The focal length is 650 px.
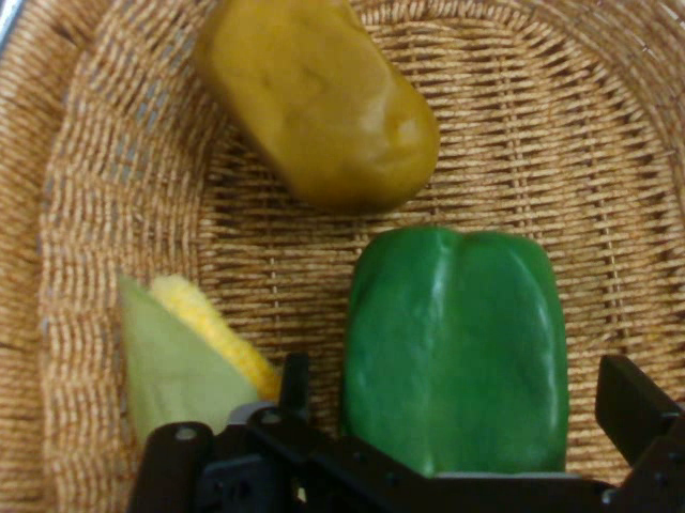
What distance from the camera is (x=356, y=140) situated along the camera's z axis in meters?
0.199

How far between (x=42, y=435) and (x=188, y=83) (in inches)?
5.10

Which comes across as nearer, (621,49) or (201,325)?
(201,325)

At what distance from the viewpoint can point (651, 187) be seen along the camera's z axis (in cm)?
23.4

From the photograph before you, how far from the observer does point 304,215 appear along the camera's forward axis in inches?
9.58

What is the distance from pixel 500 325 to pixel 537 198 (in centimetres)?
8.1

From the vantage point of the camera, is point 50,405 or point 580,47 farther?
point 580,47

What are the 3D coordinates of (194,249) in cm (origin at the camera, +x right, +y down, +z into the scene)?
(-5.6, -0.2, 24.3)

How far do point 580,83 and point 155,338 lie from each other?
6.93 inches

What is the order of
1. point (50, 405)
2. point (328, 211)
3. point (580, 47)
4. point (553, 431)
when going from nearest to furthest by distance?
point (553, 431) → point (50, 405) → point (328, 211) → point (580, 47)

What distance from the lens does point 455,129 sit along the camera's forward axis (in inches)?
9.60

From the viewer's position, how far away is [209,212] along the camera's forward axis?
9.65 inches

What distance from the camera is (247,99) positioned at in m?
0.204

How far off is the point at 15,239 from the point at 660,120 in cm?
21.8

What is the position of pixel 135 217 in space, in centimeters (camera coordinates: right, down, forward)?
(-7.4, -1.4, 23.0)

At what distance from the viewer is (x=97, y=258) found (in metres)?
0.216

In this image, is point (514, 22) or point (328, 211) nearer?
point (328, 211)

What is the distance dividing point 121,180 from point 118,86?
3.2 cm

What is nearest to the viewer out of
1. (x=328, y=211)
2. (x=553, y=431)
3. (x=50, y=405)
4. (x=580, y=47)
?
(x=553, y=431)

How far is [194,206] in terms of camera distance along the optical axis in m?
0.244

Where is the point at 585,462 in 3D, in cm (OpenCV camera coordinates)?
(8.2, 7.0, 21.9)

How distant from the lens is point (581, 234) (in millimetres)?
234

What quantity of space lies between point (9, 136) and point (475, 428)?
154 millimetres
